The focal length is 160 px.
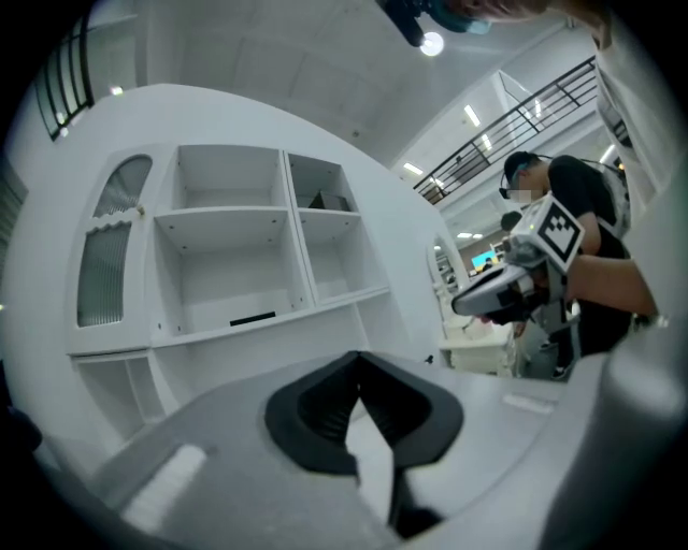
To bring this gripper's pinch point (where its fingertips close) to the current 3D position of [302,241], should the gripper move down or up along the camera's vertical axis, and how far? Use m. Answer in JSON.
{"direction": "up", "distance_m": 0.149}

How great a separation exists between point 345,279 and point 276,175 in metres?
0.557

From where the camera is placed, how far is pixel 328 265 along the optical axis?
76.8cm

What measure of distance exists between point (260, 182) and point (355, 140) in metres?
4.368

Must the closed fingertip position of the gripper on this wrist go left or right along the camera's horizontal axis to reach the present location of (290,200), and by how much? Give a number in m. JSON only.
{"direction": "left", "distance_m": 0.200}

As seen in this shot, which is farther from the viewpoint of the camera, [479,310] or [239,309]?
[239,309]

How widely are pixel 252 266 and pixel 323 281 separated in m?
0.307

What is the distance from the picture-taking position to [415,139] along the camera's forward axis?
2.869 meters

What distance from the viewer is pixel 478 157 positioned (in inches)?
98.89

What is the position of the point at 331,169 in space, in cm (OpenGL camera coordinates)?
(-8.5, 50.3, -70.0)

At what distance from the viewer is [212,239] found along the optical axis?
1.470 ft

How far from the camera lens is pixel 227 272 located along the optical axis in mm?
525

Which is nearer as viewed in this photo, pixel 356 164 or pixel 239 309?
pixel 239 309

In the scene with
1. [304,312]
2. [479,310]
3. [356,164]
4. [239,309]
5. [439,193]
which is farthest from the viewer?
[439,193]

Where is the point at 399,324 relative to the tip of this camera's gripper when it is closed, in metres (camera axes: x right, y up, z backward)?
(0.175, -0.136, -0.455)

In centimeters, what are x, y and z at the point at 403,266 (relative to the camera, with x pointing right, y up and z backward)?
(36.5, 4.4, -106.2)

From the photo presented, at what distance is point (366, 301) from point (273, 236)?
46.8 centimetres

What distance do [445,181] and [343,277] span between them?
4099 millimetres

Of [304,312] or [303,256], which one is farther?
[303,256]

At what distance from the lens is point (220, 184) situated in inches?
22.06

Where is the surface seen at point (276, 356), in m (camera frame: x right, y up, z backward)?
(-0.266, -0.304, -0.529)

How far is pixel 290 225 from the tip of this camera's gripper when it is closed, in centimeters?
44.5

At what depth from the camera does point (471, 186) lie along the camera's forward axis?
8.406 ft

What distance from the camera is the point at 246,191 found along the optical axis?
650 millimetres

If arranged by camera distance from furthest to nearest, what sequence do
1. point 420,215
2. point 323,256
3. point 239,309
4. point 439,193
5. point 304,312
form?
point 439,193, point 420,215, point 323,256, point 239,309, point 304,312

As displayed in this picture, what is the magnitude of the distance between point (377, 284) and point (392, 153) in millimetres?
4209

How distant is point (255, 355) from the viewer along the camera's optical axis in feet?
1.617
